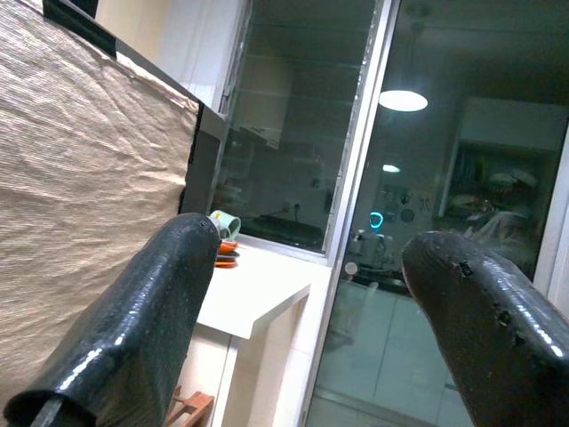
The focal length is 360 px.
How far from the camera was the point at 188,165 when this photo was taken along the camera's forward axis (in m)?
0.454

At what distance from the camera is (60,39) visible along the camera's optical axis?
25.9 centimetres

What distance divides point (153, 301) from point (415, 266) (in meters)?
0.065

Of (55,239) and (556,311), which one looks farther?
(55,239)

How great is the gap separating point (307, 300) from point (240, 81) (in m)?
0.756

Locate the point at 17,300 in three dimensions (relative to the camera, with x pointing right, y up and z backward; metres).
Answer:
(-0.200, -0.067, -0.267)

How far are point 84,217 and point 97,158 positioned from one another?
0.052 m

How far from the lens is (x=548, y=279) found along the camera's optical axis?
99.8cm

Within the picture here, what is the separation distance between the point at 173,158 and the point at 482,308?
0.397 meters

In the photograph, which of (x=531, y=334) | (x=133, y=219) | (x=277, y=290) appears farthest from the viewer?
(x=277, y=290)

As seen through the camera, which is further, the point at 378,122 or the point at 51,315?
the point at 378,122

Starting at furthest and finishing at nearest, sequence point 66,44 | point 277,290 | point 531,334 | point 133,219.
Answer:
1. point 277,290
2. point 133,219
3. point 66,44
4. point 531,334

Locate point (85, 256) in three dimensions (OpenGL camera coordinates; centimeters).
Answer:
(-17.7, -4.2, -31.8)

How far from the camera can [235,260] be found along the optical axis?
1.097 metres

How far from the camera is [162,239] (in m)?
0.077

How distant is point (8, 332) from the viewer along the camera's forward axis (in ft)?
0.872

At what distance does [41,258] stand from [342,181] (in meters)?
0.953

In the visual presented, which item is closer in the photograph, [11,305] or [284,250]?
[11,305]

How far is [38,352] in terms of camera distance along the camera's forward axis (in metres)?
0.291

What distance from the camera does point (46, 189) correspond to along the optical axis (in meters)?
0.270

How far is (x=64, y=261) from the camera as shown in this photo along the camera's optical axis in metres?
0.298

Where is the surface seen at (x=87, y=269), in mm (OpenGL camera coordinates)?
(-179, -54, -323)

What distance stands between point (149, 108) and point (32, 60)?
0.122 meters
